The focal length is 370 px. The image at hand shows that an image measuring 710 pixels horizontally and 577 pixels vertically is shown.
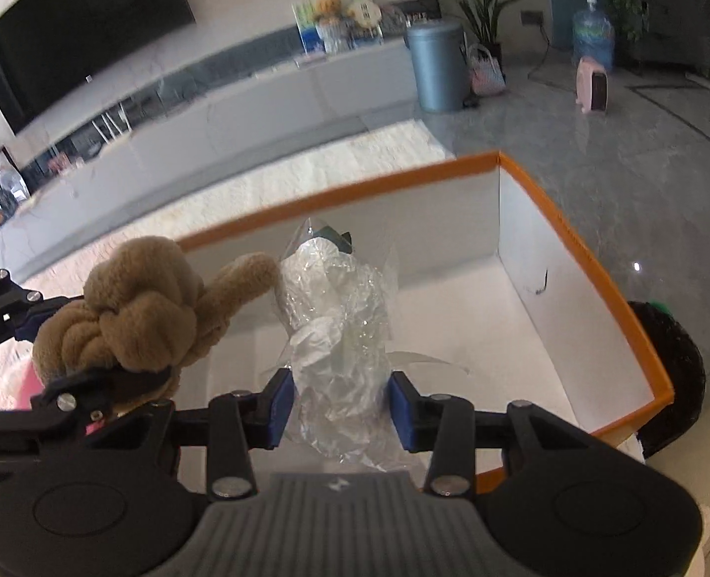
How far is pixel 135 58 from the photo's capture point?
1.342 meters

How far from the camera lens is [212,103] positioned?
1427 mm

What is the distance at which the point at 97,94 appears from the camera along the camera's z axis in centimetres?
139.5

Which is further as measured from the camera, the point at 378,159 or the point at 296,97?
the point at 296,97

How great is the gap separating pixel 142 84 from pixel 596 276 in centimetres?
203.8

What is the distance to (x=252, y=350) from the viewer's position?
1.066 ft

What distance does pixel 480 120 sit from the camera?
137.1 centimetres

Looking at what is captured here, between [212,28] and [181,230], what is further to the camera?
[212,28]

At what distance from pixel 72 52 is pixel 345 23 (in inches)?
52.93

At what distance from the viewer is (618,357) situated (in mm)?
158

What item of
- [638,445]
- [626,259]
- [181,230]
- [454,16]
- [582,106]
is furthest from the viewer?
[454,16]

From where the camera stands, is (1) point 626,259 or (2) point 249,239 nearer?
(2) point 249,239

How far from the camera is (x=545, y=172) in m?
1.072

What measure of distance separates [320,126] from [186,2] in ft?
2.971

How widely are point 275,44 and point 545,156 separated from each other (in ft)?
4.383

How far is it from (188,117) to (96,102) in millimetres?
631

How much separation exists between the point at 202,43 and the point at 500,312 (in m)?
1.847

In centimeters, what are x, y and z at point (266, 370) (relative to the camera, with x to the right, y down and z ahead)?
(-7.5, 7.0, 30.6)

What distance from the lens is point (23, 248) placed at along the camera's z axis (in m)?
1.598

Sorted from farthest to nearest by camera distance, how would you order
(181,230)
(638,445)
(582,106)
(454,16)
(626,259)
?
(454,16) > (582,106) > (626,259) > (181,230) > (638,445)

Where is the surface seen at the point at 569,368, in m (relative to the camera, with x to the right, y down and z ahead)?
(0.147, 0.054, 0.222)

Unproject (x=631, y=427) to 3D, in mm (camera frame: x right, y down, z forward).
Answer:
(122, 60, 122)

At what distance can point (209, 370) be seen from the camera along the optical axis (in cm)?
31.9
